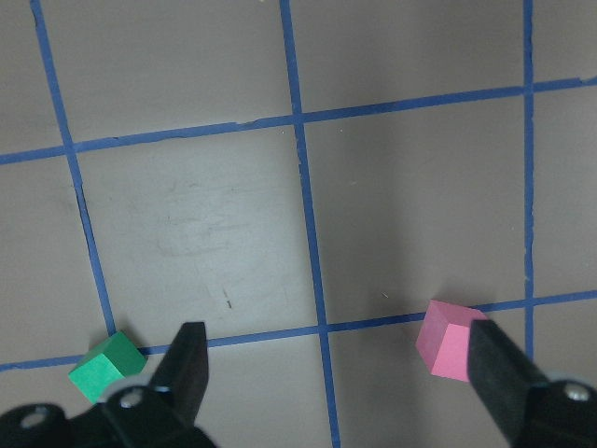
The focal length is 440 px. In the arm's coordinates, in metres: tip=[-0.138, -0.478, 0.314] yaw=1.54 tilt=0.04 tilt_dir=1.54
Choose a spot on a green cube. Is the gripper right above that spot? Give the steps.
Green cube: pixel (115, 359)
Going straight down, the gripper lands at: (311, 198)
Offset right in the picture ≈ -0.210 m
Offset up in the picture ≈ -0.163 m
Picture right, in the arm's axes = (cos(yaw), sin(yaw)) = (cos(1.54), sin(1.54)) = (0.031, 1.000)
Picture up, in the arm's axes = (-sin(yaw), cos(yaw)) = (-1.000, 0.031)
Move = offset right * picture right + offset up * picture up = -0.210 * (0.031, 1.000) + (-0.163) * (-1.000, 0.031) = (0.156, -0.215) m
Goal = tip + move = (-0.138, -0.478) + (0.156, -0.215) = (0.018, -0.693) m
Length of the move = sqrt(0.156^2 + (-0.215)^2) = 0.266 m
Lined up (within 0.02 m)? 0.266 >= 0.02, so no
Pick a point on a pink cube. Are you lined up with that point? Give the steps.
Pink cube: pixel (442, 341)
Going straight down, the gripper lands at: (311, 198)
Offset right in the picture ≈ 0.129 m
Offset up in the picture ≈ -0.141 m
Picture right, in the arm's axes = (cos(yaw), sin(yaw)) = (cos(1.54), sin(1.54)) = (0.031, 1.000)
Picture up, in the arm's axes = (-sin(yaw), cos(yaw)) = (-1.000, 0.031)
Move = offset right * picture right + offset up * picture up = 0.129 * (0.031, 1.000) + (-0.141) * (-1.000, 0.031) = (0.145, 0.125) m
Goal = tip + move = (-0.138, -0.478) + (0.145, 0.125) = (0.007, -0.353) m
Length of the move = sqrt(0.145^2 + 0.125^2) = 0.191 m
Lined up (within 0.02 m)? 0.191 >= 0.02, so no
